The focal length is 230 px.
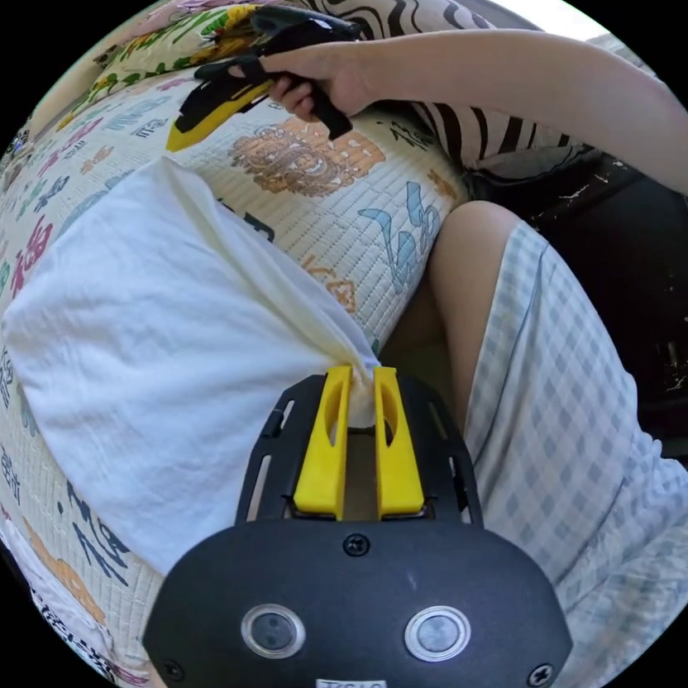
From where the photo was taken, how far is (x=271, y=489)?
0.202ft

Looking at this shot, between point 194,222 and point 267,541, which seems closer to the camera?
point 267,541

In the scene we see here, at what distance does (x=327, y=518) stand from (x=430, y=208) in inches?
11.25

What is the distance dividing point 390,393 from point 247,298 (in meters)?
0.11

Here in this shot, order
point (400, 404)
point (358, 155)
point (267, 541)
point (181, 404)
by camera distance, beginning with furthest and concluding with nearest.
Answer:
point (358, 155) > point (181, 404) > point (400, 404) > point (267, 541)

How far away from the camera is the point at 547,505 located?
79 millimetres

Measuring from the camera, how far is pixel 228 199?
16.5 centimetres

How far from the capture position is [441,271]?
20.3 centimetres

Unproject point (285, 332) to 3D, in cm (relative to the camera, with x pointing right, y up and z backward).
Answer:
(-3.9, 0.8, -15.4)

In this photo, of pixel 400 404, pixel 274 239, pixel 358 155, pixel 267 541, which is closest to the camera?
pixel 267 541

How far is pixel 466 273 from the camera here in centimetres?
17.5

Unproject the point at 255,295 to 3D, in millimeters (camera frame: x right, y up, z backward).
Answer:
(-61, 33, -152)

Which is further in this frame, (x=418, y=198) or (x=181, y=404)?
(x=418, y=198)

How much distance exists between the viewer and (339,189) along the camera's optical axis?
196 millimetres

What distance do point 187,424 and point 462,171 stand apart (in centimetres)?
43.1

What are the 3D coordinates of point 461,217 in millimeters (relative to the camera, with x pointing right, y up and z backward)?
(121, 137, -206)

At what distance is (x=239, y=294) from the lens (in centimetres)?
14.9

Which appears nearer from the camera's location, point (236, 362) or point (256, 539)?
point (256, 539)

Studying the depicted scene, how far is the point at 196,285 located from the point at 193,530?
0.17 m

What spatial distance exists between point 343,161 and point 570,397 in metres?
0.29

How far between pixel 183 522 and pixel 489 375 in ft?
0.76

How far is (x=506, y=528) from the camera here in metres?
0.09

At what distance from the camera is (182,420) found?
0.392 feet
